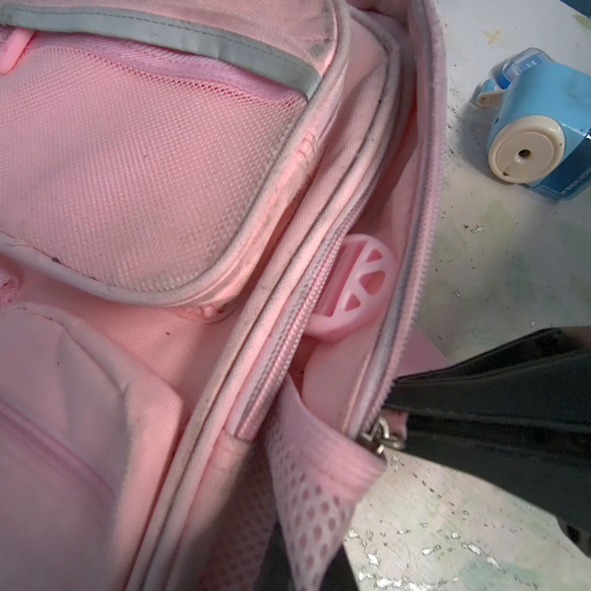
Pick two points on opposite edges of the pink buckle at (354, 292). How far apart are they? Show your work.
True span ≈ 1.8 cm
Opposite edges: (328, 281), (384, 304)
Span in pixels = sqrt((384 - 328)^2 + (304 - 281)^2) = 61 px
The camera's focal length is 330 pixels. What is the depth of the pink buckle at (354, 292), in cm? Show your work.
Distance from the camera = focal length * true span / span in pixels = 330 * 1.8 / 61 = 9.7 cm
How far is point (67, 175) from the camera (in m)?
0.134
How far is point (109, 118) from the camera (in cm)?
13.8
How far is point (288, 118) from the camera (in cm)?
11.8
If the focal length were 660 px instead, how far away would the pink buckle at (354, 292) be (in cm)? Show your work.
Distance from the camera = focal length * true span / span in pixels = 660 * 1.8 / 61 = 19.5 cm
